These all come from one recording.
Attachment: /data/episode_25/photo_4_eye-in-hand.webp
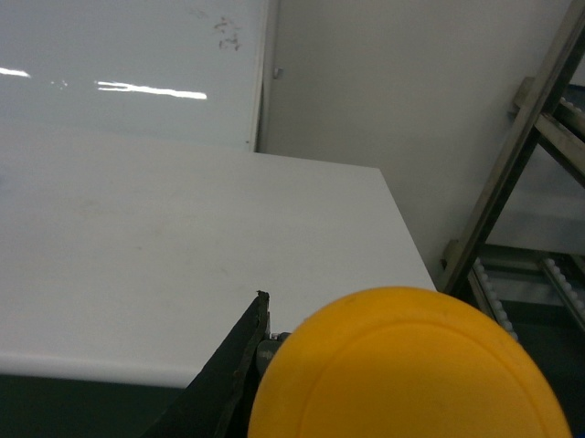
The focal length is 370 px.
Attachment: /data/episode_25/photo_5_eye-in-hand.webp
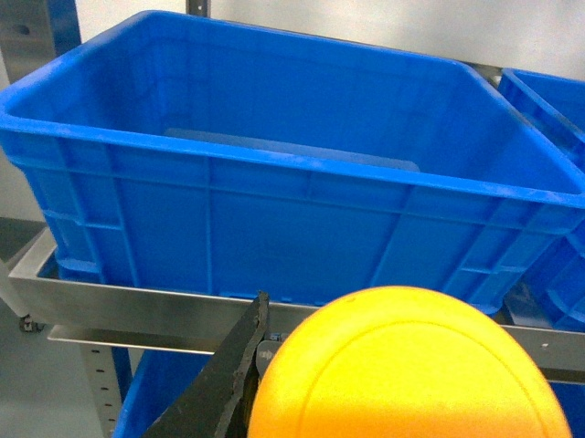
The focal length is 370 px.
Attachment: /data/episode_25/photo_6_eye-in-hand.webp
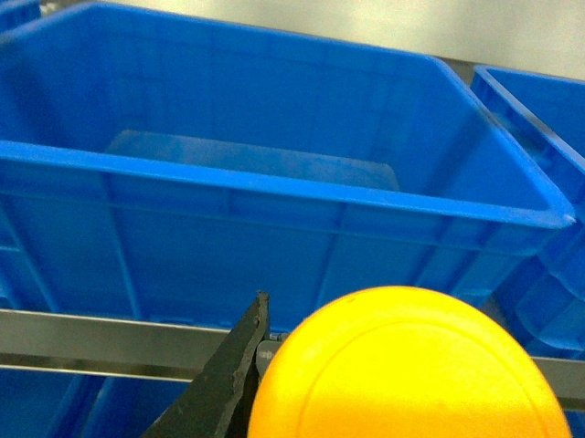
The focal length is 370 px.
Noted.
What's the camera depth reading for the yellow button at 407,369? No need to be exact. 7 centimeters
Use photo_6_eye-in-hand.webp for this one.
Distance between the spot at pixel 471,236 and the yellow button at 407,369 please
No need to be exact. 18 centimeters
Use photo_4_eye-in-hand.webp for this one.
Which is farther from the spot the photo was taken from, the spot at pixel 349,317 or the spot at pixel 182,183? The spot at pixel 182,183
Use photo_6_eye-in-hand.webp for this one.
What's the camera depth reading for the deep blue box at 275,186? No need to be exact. 20 centimeters
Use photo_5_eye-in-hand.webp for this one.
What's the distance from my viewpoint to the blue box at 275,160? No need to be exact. 23 centimeters
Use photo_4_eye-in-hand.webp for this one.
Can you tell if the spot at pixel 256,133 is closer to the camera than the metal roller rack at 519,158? Yes
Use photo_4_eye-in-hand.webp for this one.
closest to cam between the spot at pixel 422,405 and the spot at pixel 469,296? The spot at pixel 422,405
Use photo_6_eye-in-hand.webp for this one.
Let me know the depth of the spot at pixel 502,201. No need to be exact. 28 centimeters
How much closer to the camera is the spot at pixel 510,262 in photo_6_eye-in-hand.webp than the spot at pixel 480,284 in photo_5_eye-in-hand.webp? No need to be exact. 7 centimeters
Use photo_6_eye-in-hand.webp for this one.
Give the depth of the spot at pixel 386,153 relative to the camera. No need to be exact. 53 centimeters
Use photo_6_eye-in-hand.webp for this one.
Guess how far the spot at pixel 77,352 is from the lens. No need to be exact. 30 centimeters
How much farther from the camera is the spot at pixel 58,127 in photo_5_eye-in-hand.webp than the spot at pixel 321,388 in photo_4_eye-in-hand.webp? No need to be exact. 16 centimeters
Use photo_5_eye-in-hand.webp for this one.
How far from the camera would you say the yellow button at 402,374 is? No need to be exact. 7 centimeters
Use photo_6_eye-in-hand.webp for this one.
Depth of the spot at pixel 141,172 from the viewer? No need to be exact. 19 centimeters
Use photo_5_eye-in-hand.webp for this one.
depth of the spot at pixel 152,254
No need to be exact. 29 centimeters
